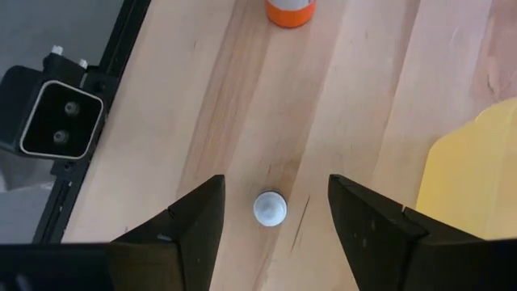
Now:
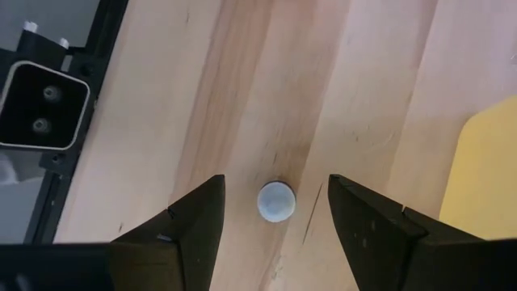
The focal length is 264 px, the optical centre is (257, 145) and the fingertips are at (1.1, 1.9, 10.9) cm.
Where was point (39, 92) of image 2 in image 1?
[61, 107]
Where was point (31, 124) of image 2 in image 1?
[52, 135]
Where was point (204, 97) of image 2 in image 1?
[206, 117]
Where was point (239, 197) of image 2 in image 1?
[237, 204]
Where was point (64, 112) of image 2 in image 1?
[79, 125]
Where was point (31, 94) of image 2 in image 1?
[54, 109]
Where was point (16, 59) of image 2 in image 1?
[46, 79]
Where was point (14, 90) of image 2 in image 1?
[41, 105]
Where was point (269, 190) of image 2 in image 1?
[264, 198]
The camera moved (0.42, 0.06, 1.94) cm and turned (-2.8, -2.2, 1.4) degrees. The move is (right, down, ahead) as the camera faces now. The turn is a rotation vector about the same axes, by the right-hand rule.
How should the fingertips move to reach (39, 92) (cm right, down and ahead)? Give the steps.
In image 1: (61, 107)
Lens distortion: small
With the camera's turn undone = (61, 107) rotated by (2.8, 2.2, -1.4) degrees = (74, 100)
Parallax in x = 74 - 39 = 35 px
Pixels from centre = 74 - 257 = -183 px
Depth = (focal length * move right - pixels from centre * move ahead) / parallax = (264 * 0.42 - (-183) * 1.94) / 35 = (110.88 - (-355.02)) / 35 = 465.9 / 35 = 13.3 cm
Right of the camera ~ -11.2 cm
Down from the camera ~ -2.7 cm
From the fingertips = (right, down, depth) - fingertips = (-11.2, -2.7, 13.3) - (1.1, 1.9, 10.9) = (-12.3, -4.6, 2.4) cm
Between the fingers? no
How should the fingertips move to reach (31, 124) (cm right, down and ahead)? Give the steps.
In image 1: (52, 135)
Lens distortion: small
With the camera's turn undone = (52, 135) rotated by (2.8, 2.2, -1.4) degrees = (67, 127)
Parallax in x = 67 - 31 = 36 px
Pixels from centre = 67 - 257 = -190 px
Depth = (focal length * move right - pixels from centre * move ahead) / parallax = (264 * 0.42 - (-190) * 1.94) / 36 = (110.88 - (-368.6)) / 36 = 479.48 / 36 = 13.3 cm
Right of the camera = (x - centre x) * depth / focal length = (31 - 257) * 13.3 / 264 = -11.4 cm
Down from the camera = (y - centre y) * depth / focal length = (124 - 145) * 13.3 / 264 = -1.1 cm
From the fingertips = (right, down, depth) - fingertips = (-11.4, -1.1, 13.3) - (1.1, 1.9, 10.9) = (-12.5, -3.0, 2.4) cm
Between the fingers? no
